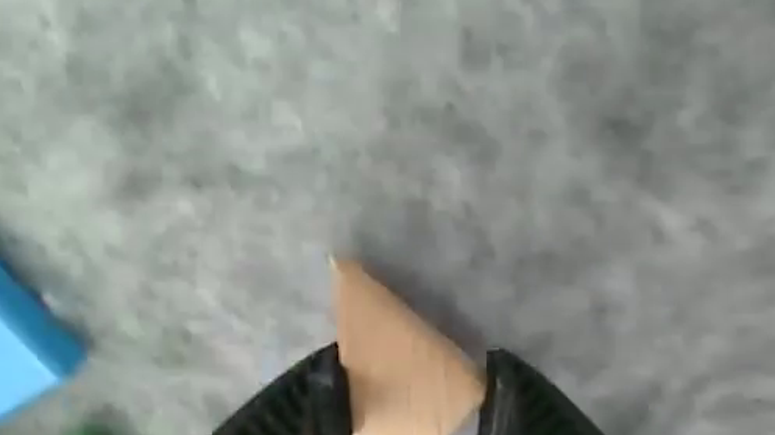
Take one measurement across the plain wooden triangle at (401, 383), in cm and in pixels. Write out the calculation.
True size ≈ 2.1 cm
Edge pixels: (350, 389), (483, 375)
Size in pixels = √((483 − 350)² + (389 − 375)²) = 134 px
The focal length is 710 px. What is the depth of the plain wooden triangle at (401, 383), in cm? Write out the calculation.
Distance = focal length × true size / size in pixels = 710 × 2.1 / 134 = 11.1 cm
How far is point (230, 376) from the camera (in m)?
0.126
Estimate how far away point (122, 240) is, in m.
0.117
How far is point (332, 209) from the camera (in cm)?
11.4
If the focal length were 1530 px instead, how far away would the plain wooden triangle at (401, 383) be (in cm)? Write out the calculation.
Distance = focal length × true size / size in pixels = 1530 × 2.1 / 134 = 24.0 cm
